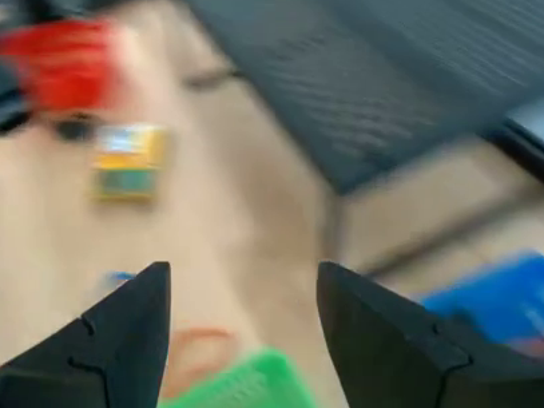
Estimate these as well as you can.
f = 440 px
From where the fingers are now, what move reaches the blue basket seen at x=521, y=301? Give all three directions. Measure in centimeters. Leave out the unit. Use signs: + is right and up and forward.
21.4, -11.6, 17.2
